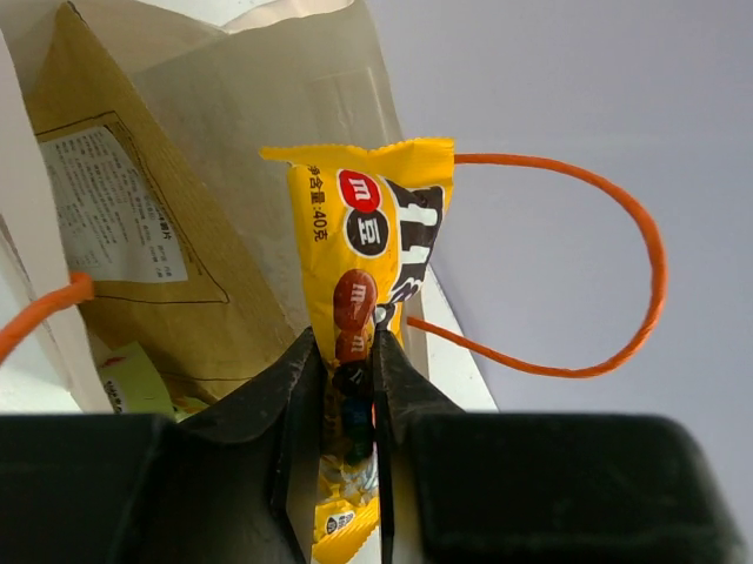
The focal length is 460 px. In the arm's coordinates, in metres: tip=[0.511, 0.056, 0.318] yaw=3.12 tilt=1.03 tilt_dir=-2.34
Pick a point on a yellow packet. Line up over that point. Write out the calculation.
Yellow packet: at (367, 235)
Spot straight below the gripper: (262, 312)
Gap right in the image ≈ -0.016 m (measured in the arm's xy plane; from this camera angle, the point appears right of the landing spot)
Gap up in the image ≈ 0.036 m
Image right, in the arm's axes = (cos(yaw), sin(yaw)) = (cos(3.12), sin(3.12)) = (-1.000, 0.022)
Image up, in the arm's axes = (-sin(yaw), cos(yaw)) = (-0.022, -1.000)
Move = gap right · image right + gap up · image up = -0.016 · (-1.000, 0.022) + 0.036 · (-0.022, -1.000) = (0.015, -0.036) m
Goal = tip + move = (0.511, 0.056) + (0.015, -0.036) = (0.526, 0.020) m
Distance to move = √(0.015² + (-0.036)²) = 0.039 m
Lined up before moving (within 0.02 m)? 0.039 ≥ 0.02, so no
